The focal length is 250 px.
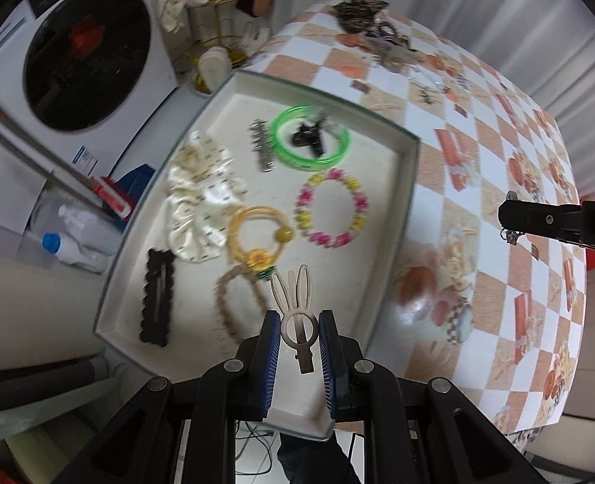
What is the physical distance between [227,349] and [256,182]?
0.481ft

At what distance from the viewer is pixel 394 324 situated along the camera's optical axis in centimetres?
20.9

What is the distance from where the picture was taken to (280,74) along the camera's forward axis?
0.27 meters

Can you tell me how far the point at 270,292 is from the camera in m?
0.20

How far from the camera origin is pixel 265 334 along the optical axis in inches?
3.87

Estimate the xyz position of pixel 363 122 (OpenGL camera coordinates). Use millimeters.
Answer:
(69, 126, -237)

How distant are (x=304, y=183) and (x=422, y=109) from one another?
220mm

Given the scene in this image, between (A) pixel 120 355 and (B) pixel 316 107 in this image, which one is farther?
(B) pixel 316 107

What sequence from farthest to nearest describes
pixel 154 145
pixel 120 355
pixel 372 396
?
pixel 154 145 → pixel 120 355 → pixel 372 396

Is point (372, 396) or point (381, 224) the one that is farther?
point (381, 224)

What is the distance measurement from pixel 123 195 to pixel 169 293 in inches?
26.40

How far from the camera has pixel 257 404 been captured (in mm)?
65

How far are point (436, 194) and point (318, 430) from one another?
26.2 centimetres

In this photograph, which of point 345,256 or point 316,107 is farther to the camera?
point 316,107

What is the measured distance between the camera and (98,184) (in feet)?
1.85

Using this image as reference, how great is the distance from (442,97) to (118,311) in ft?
1.64

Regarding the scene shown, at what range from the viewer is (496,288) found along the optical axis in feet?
0.75

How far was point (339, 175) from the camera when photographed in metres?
0.23

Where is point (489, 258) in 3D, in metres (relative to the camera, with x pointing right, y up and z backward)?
(0.230, -0.017, -0.237)

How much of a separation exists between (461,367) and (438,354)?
4.0 cm

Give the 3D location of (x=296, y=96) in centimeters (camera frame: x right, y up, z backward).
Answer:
(-0.1, 15.4, -23.5)

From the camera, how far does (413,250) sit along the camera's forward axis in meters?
0.23

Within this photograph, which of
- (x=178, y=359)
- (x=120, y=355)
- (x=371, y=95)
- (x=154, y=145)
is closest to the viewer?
(x=120, y=355)
